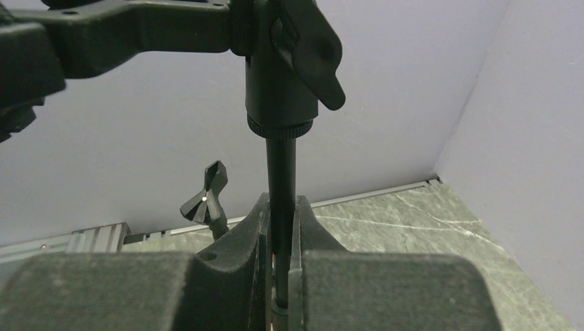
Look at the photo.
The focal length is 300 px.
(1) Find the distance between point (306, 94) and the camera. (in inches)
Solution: 3.7 in
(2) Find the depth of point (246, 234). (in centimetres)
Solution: 9.4 cm
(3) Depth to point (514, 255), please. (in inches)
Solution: 21.6 in
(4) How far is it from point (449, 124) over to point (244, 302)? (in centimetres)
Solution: 68.7 cm
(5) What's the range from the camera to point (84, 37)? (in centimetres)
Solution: 6.4 cm
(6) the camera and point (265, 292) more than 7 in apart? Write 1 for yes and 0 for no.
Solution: 0
